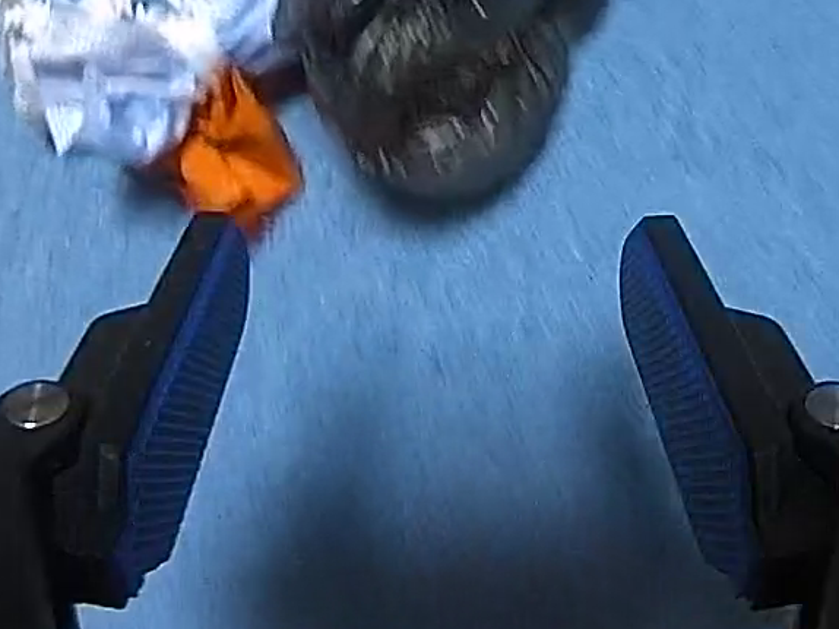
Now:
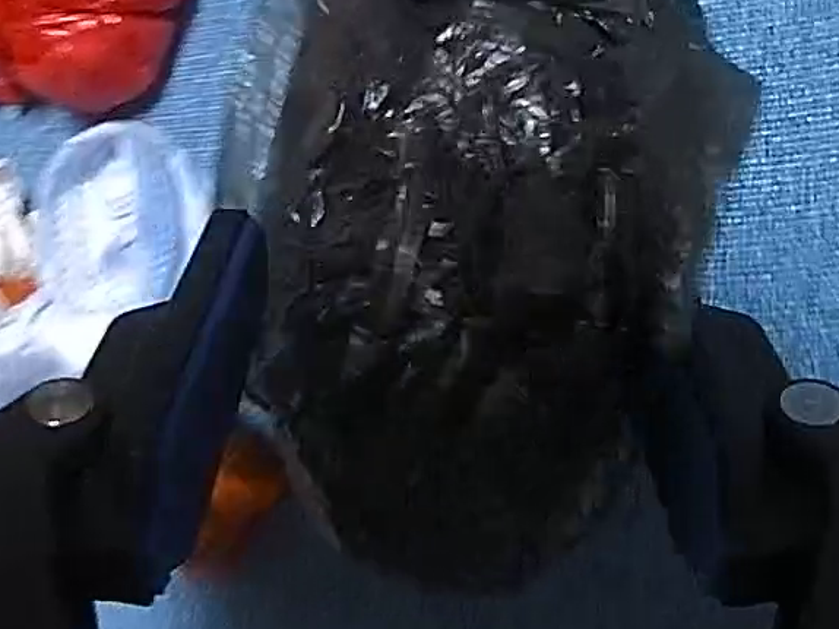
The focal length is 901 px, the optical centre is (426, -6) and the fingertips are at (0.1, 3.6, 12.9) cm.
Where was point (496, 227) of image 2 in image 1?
out of view
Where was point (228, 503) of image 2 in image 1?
[261, 193]
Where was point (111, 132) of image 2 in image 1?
out of view
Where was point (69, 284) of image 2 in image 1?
out of view
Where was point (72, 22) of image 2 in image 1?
out of view
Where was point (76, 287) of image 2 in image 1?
out of view
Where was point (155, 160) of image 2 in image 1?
out of view
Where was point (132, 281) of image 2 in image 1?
out of view
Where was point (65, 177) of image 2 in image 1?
out of view
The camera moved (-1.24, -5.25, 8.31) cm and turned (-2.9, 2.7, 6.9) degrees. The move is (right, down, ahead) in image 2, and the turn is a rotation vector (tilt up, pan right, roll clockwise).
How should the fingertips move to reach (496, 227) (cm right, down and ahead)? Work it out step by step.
Same point in image 1: out of view, so can't triangulate
Depth ~ 10.3 cm
Right of the camera = (x - centre x) * depth / focal length = (496 - 426) * 10.3 / 901 = 0.8 cm
Down from the camera = (y - centre y) * depth / focal length = (227 - (-6)) * 10.3 / 901 = 2.7 cm
Offset = (right, down, depth) - fingertips = (0.8, 2.7, 10.3) - (0.1, 3.6, 12.9) = (0.7, -0.9, -2.6) cm
Between the fingers? maybe
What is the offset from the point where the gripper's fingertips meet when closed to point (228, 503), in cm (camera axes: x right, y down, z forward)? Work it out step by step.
Same point in image 1: (261, 193)
Lens distortion: too large to triangulate
Depth ~ 15.1 cm
Right of the camera ~ -3.8 cm
Down from the camera ~ 9.8 cm
Offset = (right, down, depth) - fingertips = (-3.8, 9.8, 15.1) - (0.1, 3.6, 12.9) = (-3.9, 6.2, 2.2) cm
Between the fingers? no
